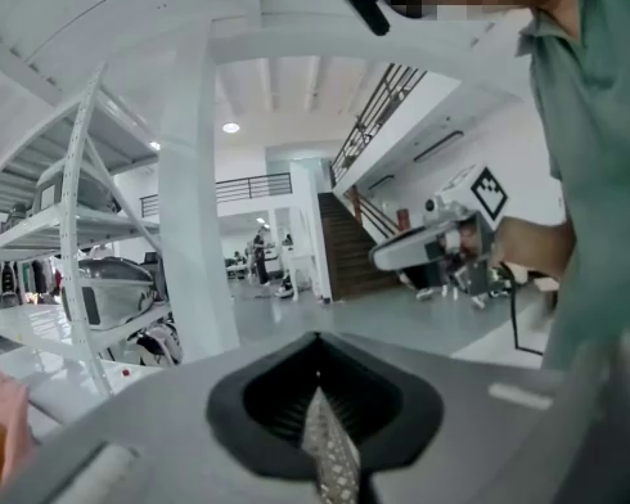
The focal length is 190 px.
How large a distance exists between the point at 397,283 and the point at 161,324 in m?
2.88

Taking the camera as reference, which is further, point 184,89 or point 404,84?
point 404,84

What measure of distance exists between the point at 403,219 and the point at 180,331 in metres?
2.75

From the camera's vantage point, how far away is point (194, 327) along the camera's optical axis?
0.75m

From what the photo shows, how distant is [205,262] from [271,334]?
4.510 ft

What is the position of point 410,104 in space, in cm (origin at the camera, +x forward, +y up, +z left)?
(184.6, 174.5, -116.7)

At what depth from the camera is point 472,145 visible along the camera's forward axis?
199.4cm

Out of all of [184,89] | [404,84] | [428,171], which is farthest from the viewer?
[428,171]

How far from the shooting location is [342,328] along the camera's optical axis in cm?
183.8

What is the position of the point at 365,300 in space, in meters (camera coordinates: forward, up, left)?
(2.442, -0.623, -0.653)

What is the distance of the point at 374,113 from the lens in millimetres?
2804

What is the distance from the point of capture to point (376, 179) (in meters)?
3.76

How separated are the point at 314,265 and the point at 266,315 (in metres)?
0.98

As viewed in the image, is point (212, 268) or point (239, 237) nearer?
point (212, 268)

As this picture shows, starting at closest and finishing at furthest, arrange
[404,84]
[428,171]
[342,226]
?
[404,84], [428,171], [342,226]

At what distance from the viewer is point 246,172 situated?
4.59 metres

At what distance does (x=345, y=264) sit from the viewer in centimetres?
299.7

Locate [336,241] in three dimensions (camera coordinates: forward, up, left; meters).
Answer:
(3.398, 0.191, -0.374)

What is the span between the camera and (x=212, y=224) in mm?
854

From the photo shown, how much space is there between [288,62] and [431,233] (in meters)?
4.49

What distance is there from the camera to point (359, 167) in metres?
3.41

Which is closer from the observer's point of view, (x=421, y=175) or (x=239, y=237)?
(x=421, y=175)

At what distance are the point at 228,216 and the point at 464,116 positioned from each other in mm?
4973
